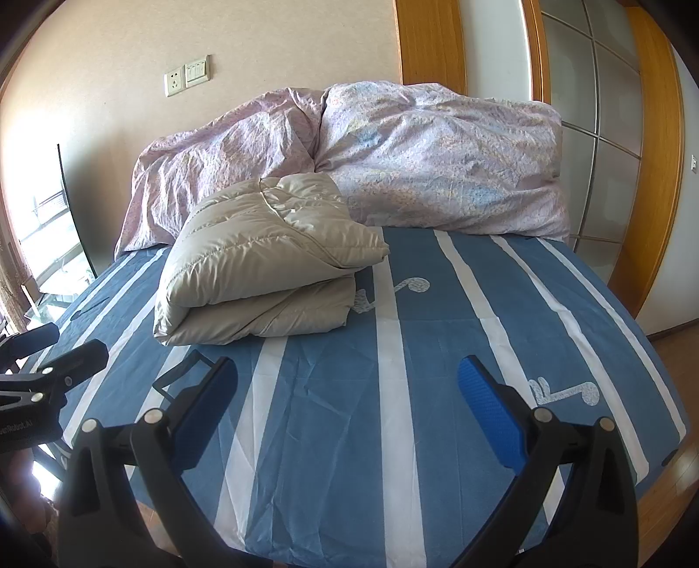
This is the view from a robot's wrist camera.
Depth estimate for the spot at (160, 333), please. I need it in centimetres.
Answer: Roughly 25.8 centimetres.
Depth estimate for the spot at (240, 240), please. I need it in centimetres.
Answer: Roughly 26.5 centimetres.
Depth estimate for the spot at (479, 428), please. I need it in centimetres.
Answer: Roughly 19.4 centimetres.
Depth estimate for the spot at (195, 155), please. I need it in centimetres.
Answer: Roughly 52.3 centimetres.
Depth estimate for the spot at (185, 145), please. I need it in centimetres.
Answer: Roughly 53.5 centimetres.
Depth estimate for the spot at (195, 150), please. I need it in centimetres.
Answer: Roughly 52.4 centimetres.
